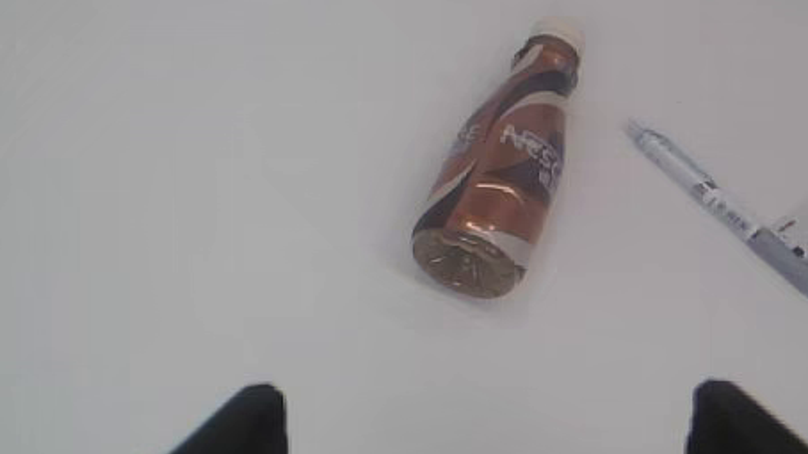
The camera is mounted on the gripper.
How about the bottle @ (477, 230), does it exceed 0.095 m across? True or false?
False.
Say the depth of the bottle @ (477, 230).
It's about 39.8 cm away.
